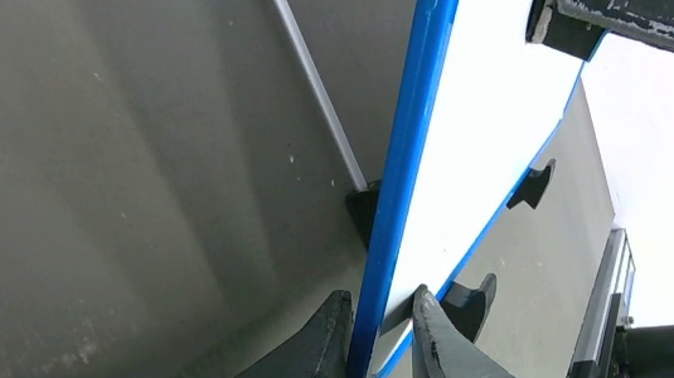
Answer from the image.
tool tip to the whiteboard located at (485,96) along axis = 2.6 cm
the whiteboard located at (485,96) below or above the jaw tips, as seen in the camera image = above
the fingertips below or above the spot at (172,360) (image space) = above
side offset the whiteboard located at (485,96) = 2.7 cm to the right
